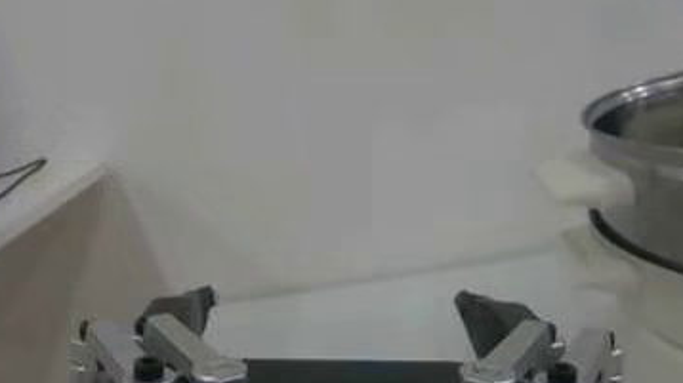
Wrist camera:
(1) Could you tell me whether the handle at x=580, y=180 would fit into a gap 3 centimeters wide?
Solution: No
